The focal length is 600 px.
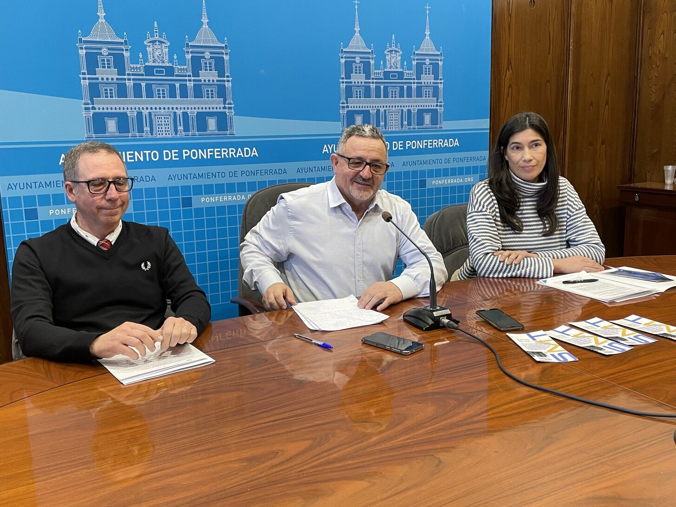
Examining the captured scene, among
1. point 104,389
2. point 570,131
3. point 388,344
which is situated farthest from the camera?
point 570,131

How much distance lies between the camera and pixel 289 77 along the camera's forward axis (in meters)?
3.18

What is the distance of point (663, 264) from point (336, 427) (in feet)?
5.94

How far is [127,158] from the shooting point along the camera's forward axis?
2834mm

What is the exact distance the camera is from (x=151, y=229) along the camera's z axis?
189cm

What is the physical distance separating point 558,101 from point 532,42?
1.48 ft

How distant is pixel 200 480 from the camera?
915 mm

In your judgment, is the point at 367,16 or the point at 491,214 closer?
the point at 491,214

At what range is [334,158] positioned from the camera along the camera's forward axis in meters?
2.24

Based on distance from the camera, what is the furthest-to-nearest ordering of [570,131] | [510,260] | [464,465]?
[570,131] > [510,260] > [464,465]

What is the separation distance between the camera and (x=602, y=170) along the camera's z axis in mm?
4340

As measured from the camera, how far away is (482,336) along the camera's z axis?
1.54 metres

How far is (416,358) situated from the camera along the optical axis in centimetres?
140

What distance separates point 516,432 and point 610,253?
3.87m

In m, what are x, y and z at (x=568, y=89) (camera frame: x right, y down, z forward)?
(1.55, -1.10, 4.07)

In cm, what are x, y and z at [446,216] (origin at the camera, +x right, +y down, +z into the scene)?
(48, -16, 266)

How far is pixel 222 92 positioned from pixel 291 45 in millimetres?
463

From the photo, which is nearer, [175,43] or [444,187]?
[175,43]

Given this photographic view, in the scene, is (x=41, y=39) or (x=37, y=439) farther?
(x=41, y=39)

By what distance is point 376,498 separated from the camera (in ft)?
2.87

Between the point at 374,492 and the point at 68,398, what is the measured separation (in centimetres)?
67

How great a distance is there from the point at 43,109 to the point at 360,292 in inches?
63.2

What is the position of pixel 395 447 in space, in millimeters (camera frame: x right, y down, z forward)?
(95, 325, 1011)
